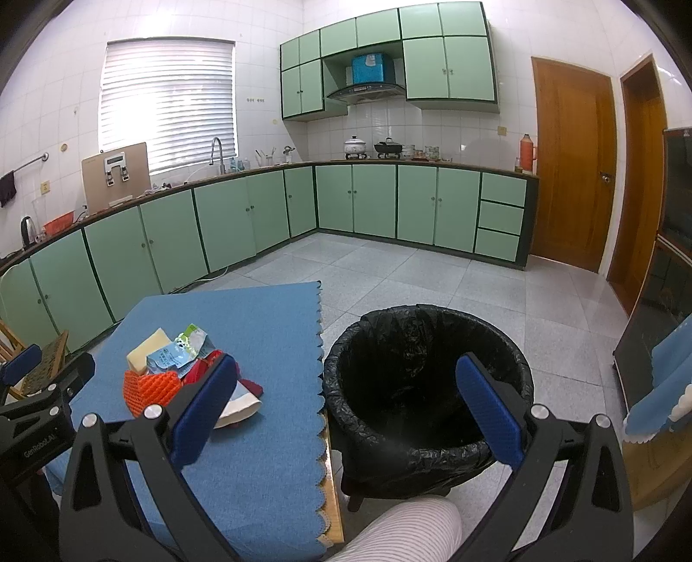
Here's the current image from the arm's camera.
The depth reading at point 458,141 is 2.08 meters.
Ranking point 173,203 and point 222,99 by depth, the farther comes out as point 222,99.
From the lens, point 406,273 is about 1.86 meters away.
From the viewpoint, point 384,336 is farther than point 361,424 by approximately 0.20 meters.
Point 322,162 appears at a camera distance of 2.45 meters.
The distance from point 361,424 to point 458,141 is 2.54 meters.
